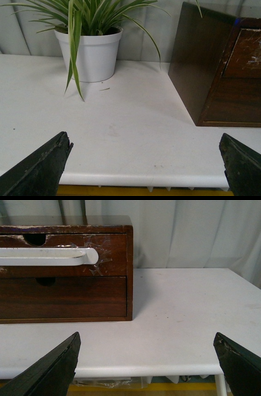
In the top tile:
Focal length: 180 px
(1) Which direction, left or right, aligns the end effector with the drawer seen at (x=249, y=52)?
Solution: right
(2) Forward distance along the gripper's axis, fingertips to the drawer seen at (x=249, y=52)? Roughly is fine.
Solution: 0.22 m
